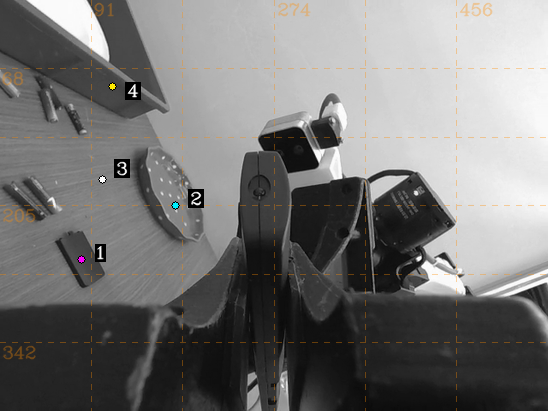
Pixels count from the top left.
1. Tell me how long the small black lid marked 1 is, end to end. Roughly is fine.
2 inches
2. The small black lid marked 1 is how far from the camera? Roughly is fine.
14 inches
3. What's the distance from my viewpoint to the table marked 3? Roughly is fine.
18 inches
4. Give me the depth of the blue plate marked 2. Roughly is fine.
25 inches
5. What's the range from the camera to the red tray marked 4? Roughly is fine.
19 inches
